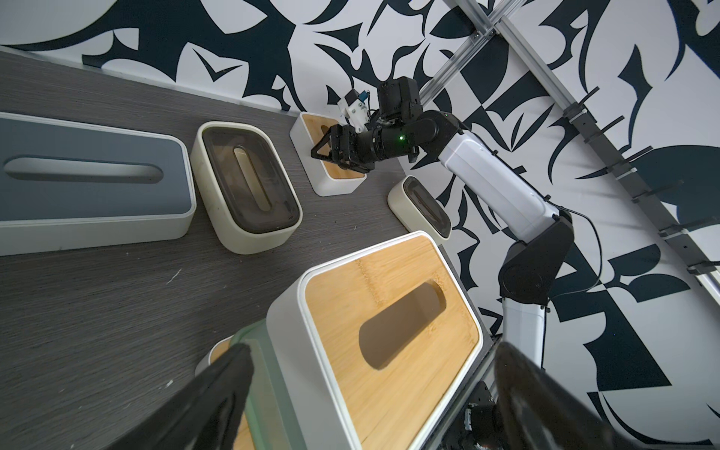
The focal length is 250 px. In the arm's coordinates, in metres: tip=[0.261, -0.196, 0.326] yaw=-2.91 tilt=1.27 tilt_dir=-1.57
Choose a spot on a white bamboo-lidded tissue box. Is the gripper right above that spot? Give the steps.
White bamboo-lidded tissue box: pixel (390, 320)
Spot straight below the gripper: (200, 422)
Gap right in the picture ≈ 0.068 m
Gap up in the picture ≈ 0.048 m
Picture right, in the arm's axes = (cos(yaw), sin(yaw)) = (cos(-2.91), sin(-2.91)) = (-0.973, -0.230)
Picture up, in the arm's axes = (-sin(yaw), cos(yaw)) = (0.230, -0.973)
Move = gap right * picture right + gap up * picture up = 0.068 * (-0.973, -0.230) + 0.048 * (0.230, -0.973) = (-0.055, -0.062) m
Goal = tip + move = (0.261, -0.196) + (-0.055, -0.062) = (0.206, -0.258) m
Length of the move = sqrt((-0.055)^2 + (-0.062)^2) = 0.083 m
Lined up (within 0.02 m)? 0.083 >= 0.02, so no
